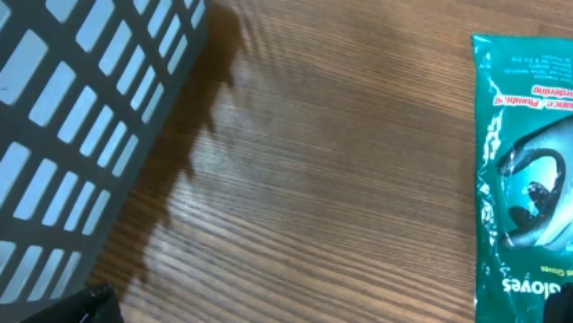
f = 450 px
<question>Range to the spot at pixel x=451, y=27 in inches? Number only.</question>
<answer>13.5</answer>
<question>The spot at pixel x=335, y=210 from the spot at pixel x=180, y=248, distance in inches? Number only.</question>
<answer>4.2</answer>
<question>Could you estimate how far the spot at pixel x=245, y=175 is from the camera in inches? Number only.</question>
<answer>12.7</answer>
